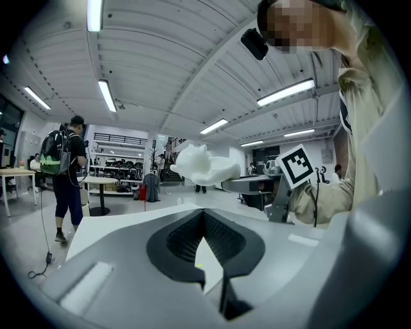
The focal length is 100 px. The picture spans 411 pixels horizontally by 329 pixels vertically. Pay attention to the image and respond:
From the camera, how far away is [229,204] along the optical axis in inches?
117.94

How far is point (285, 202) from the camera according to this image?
0.153 m

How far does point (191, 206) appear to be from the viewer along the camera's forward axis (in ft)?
2.405

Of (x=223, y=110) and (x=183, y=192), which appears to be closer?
(x=223, y=110)

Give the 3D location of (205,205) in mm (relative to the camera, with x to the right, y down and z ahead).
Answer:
(11, 1293, 2856)

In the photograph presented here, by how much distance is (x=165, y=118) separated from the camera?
3168 millimetres

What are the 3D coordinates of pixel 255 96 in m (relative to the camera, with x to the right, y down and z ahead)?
(1.238, -1.666, 1.976)

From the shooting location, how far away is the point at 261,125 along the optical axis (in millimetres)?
3365

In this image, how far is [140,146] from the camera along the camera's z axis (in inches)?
119.47

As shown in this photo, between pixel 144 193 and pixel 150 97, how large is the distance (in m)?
2.770

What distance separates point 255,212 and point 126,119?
5222 mm

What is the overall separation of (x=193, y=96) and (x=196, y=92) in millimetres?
148

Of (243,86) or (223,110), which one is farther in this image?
(223,110)

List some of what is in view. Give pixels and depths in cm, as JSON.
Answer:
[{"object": "shell", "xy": [202, 165], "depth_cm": 17.3}]

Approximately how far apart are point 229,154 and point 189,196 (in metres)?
2.642

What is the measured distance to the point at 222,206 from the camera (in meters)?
2.789

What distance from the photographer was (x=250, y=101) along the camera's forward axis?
7.136ft

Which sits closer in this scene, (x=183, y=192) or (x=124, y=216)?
(x=124, y=216)
